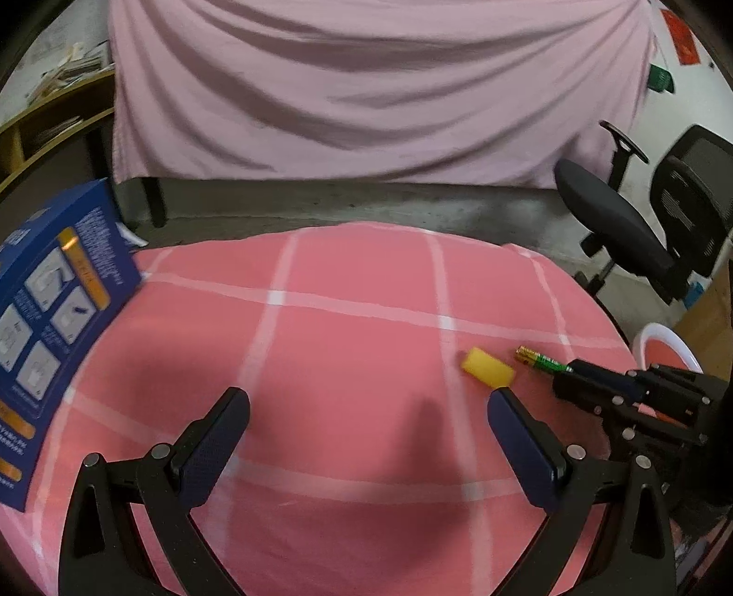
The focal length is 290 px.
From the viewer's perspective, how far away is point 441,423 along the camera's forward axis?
0.125 m

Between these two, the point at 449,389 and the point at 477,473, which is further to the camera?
the point at 449,389

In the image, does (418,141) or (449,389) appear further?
(418,141)

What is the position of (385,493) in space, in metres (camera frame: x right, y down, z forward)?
(0.008, 0.079, 0.096)

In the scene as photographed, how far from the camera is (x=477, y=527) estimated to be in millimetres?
86

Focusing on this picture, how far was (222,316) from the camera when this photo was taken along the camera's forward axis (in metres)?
0.147

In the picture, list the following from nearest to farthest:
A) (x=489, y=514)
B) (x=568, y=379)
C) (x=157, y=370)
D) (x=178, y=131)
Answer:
(x=489, y=514)
(x=157, y=370)
(x=568, y=379)
(x=178, y=131)

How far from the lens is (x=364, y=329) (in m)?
0.159

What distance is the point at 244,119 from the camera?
0.674 meters

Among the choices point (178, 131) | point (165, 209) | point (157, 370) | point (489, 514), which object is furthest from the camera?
point (165, 209)

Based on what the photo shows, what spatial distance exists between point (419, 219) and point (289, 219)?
0.503 metres

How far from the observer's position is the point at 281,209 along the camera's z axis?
1.013m

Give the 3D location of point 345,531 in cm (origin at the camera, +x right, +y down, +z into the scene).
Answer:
(-0.8, 8.9, 8.2)

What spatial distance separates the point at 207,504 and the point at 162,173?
1.022 m

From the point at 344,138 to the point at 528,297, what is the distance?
0.754 metres

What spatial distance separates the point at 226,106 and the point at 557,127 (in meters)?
1.058

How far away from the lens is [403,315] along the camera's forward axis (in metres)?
0.170

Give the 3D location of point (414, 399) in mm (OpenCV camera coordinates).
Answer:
(24, 50, 133)

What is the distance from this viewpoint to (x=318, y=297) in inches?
6.68

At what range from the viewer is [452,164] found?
2.732 feet

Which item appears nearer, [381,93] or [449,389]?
[449,389]

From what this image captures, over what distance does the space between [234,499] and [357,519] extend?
0.162ft

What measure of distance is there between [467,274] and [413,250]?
44mm
